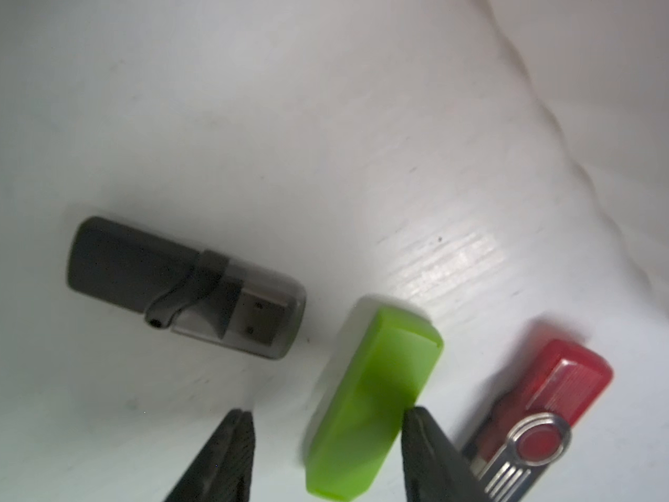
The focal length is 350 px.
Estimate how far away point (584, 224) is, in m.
0.089
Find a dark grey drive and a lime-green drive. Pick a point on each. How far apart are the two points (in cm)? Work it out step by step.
Dark grey drive: pixel (183, 287), depth ~ 8.2 cm
Lime-green drive: pixel (372, 406), depth ~ 9.5 cm
Offset in the image plane ~ 5.5 cm
Depth offset = 9.5 - 8.2 = 1.3 cm
Straight-line distance = sqrt(offset in the image plane**2 + depth offset**2) = sqrt(5.5**2 + 1.3**2) = 5.7 cm
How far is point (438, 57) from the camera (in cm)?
7.6
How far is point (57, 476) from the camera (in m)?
0.105
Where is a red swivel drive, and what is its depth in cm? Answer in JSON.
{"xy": [553, 392], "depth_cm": 9.6}
